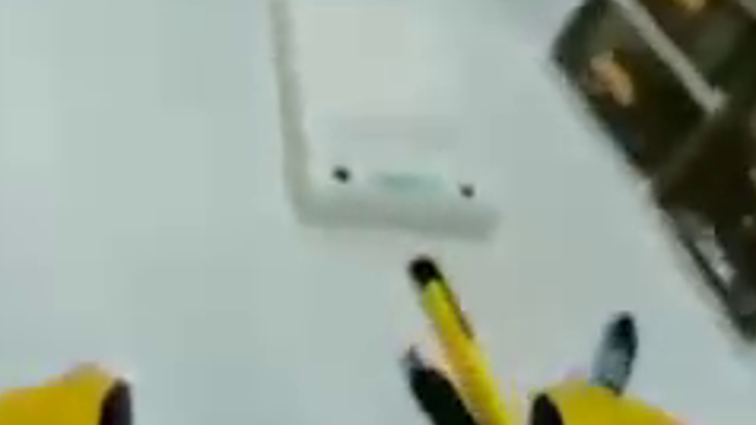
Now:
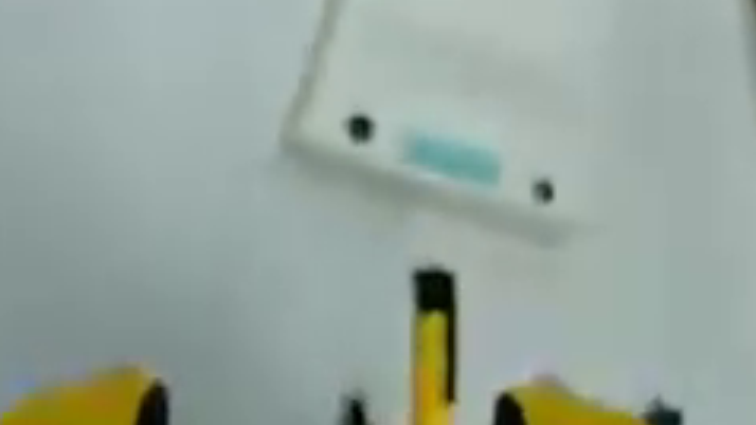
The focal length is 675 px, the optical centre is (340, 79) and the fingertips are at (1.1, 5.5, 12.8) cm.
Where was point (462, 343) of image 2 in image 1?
[459, 302]
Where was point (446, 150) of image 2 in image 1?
[399, 179]
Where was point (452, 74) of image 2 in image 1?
[386, 134]
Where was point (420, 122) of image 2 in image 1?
[377, 165]
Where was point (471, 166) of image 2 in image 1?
[418, 185]
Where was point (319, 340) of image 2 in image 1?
[365, 320]
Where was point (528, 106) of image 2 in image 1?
[440, 145]
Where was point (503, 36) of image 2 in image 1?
[404, 109]
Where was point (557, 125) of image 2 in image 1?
[461, 153]
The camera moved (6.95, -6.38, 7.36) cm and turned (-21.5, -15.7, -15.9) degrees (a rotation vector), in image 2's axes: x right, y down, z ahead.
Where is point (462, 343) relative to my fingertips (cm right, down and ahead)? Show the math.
Match in image 1: (459, 302)
Lens distortion: large, but it mostly cancels out here
With the camera's turn undone = (459, 302) rotated by (21.5, 15.7, 15.9) degrees = (616, 100)
Disparity in y = 100 − 343 = -243 px
Pixels from centre = 100 − 79 = 21 px
Depth = (focal length × move down − pixels from centre × move ahead) / disparity = (675 × (-6.38) − 21 × 7.36) / (-243) = (-4306.5 − 154.56) / (-243) = -4461.06 / (-243) = 18.4 cm
Right of the camera ≈ 3.5 cm
Down from the camera ≈ 7.7 cm
From the fingertips = (right, down, depth) − fingertips = (3.5, 7.7, 18.4) − (1.1, 5.5, 12.8) = (2.4, 2.2, 5.6) cm
Between the fingers? no
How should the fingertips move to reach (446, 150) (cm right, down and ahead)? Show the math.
Match in image 1: (399, 179)
Lens distortion: small
With the camera's turn undone = (399, 179) rotated by (21.5, 15.7, 15.9) degrees = (601, -37)
Disparity in y = -37 − 150 = -187 px
Pixels from centre = -37 − 79 = -116 px
Depth = (focal length × move down − pixels from centre × move ahead) / disparity = (675 × (-6.38) − (-116) × 7.36) / (-187) = (-4306.5 − (-853.76)) / (-187) = -3452.74 / (-187) = 18.5 cm
Right of the camera = (x − centre x) × depth / focal length = (446 − 340) × 18.5 / 675 = 2.9 cm
Down from the camera = (y − centre y) × depth / focal length = (150 − 79) × 18.5 / 675 = 1.9 cm
From the fingertips = (right, down, depth) − fingertips = (2.9, 1.9, 18.5) − (1.1, 5.5, 12.8) = (1.8, -3.6, 5.7) cm
Between the fingers? no
